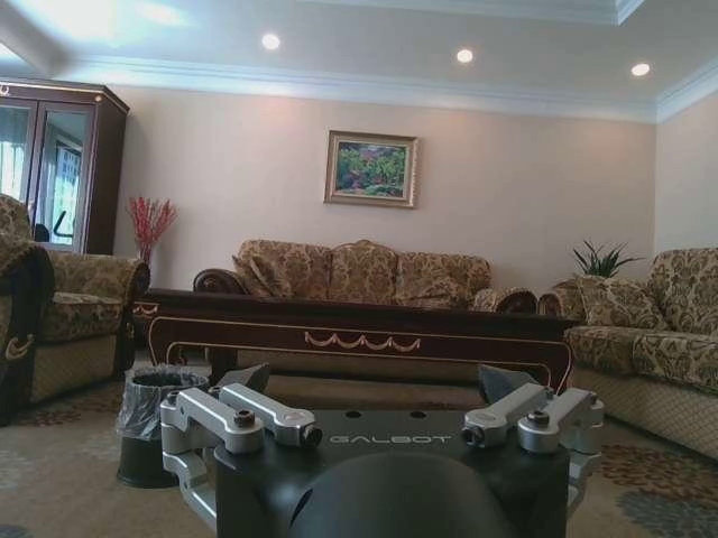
* **the spot at 614,44 distance from lens:** 10.6 feet
* **camera-to-spot at 417,209 distance:** 12.7 feet
* **range to the spot at 298,147:** 12.8 feet
* **the spot at 252,112 depth from viewpoint:** 12.8 feet
* **deeper of the spot at 515,222 and the spot at 436,300:** the spot at 515,222
* **the spot at 700,277 distance to camera:** 7.7 feet
* **the spot at 436,300 → the spot at 298,147 length:** 6.0 feet
